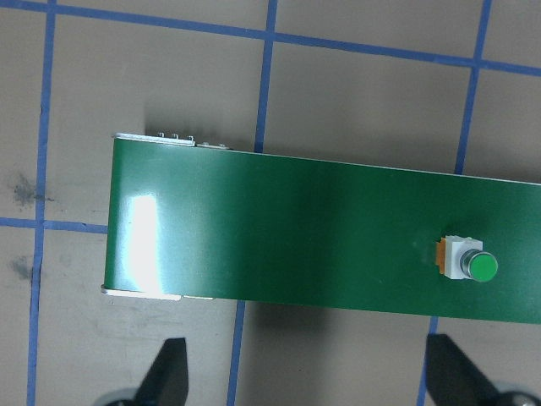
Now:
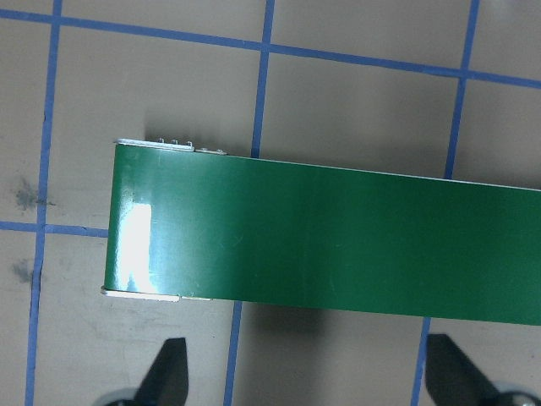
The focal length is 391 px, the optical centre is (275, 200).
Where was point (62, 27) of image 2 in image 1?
[57, 16]
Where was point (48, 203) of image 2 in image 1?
[47, 199]
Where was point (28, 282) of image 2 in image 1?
[27, 279]
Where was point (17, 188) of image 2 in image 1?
[14, 183]
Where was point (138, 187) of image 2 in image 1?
[137, 183]
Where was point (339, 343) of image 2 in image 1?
[344, 342]
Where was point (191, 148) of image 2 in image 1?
[192, 143]
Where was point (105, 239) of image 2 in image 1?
[105, 236]
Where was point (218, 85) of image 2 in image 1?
[220, 77]
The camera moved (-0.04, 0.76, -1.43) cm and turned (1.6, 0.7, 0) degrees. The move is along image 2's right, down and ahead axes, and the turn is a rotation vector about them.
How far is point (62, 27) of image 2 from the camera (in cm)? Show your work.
In image 1: (57, 16)
Lens distortion: small
With the camera's turn undone = (57, 16) rotated by (-1.6, -0.7, 0) degrees = (54, 28)
Parallax in x = 54 - 62 = -8 px, too small to triangulate
Depth: about 44.6 cm
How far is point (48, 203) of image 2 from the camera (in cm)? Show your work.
In image 1: (47, 199)
Lens distortion: small
With the camera's turn undone = (47, 199) rotated by (-1.6, -0.7, 0) degrees = (40, 210)
Parallax in x = 40 - 48 = -8 px, too small to triangulate
Depth: about 45.9 cm
